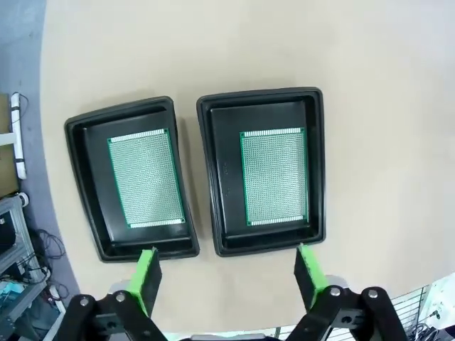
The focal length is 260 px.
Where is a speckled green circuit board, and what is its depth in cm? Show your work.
Pixel: (274, 177)
Endpoints: (271, 129), (279, 222)
Span in the image = √((279 - 271)² + (222 - 129)²) = 93 px
True span ≈ 12.0 cm
Distance from the camera = focal length × true span / span in the image = 260 × 12.0 / 93 = 33.5 cm
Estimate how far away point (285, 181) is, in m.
0.316
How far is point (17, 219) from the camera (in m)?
1.070
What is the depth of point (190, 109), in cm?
29.2
